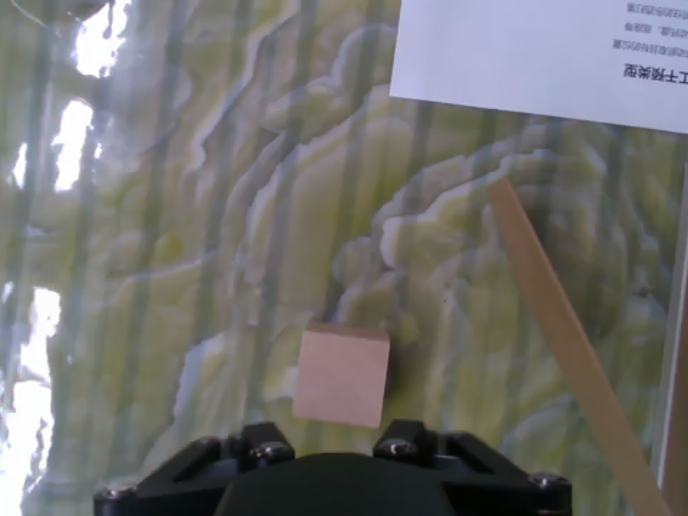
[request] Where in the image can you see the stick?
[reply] [565, 337]
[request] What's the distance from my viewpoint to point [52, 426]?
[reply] 405 millimetres
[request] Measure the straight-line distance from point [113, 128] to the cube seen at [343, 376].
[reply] 206 millimetres
